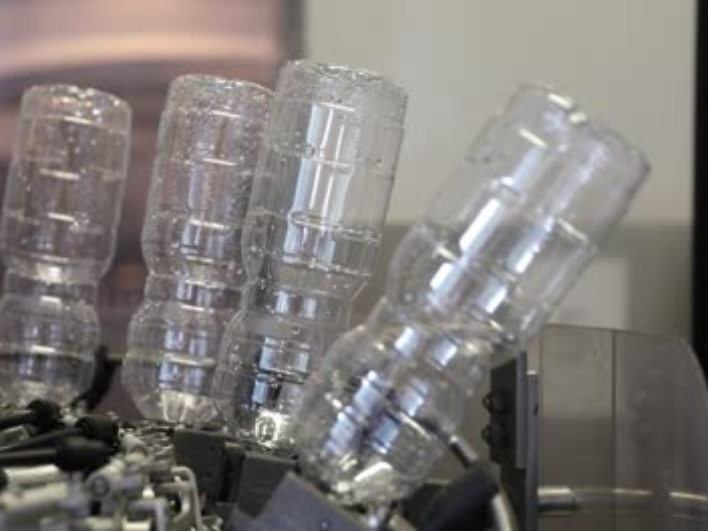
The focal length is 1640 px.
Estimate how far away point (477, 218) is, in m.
0.961
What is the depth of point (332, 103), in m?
1.169
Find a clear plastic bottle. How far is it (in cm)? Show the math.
Position in the image: (465, 296)
Opposite edges: (324, 485), (590, 123)
Span in the image = √((590 - 324)² + (485 - 123)²) = 449 px
Real span ≈ 26.0 cm
Distance = focal length · real span / span in the image = 1640 · 26.0 / 449 = 95.0 cm
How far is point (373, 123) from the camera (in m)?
1.176
